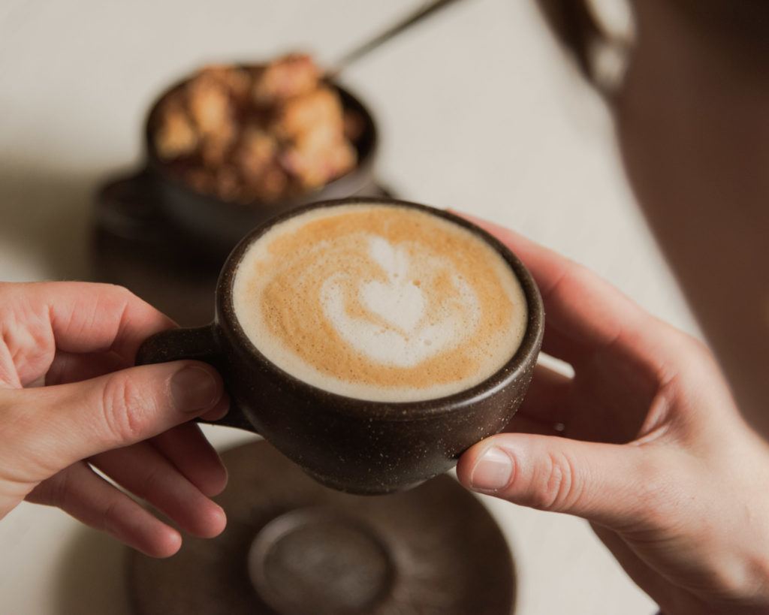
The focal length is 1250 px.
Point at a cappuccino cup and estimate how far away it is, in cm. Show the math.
Pixel: (367, 339)
Opposite edges: (149, 339), (540, 339)
Span in the image = 540 - 149 = 391 px
True span ≈ 11.4 cm
Depth = focal length * true span / span in the image = 1250 * 11.4 / 391 = 36.4 cm
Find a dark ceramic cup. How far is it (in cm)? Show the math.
Pixel: (343, 420)
Opposite edges: (137, 361), (512, 414)
Span in the image = sqrt((512 - 137)^2 + (414 - 361)^2) = 379 px
True span ≈ 10.6 cm
Depth = focal length * true span / span in the image = 1250 * 10.6 / 379 = 35.0 cm
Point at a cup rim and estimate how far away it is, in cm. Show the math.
Pixel: (390, 407)
Opposite edges: (217, 298), (540, 347)
Span in the image = sqrt((540 - 217)^2 + (347 - 298)^2) = 327 px
True span ≈ 9.2 cm
Depth = focal length * true span / span in the image = 1250 * 9.2 / 327 = 35.2 cm
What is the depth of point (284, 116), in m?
0.54
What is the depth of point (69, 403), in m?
0.36
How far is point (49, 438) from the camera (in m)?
0.36
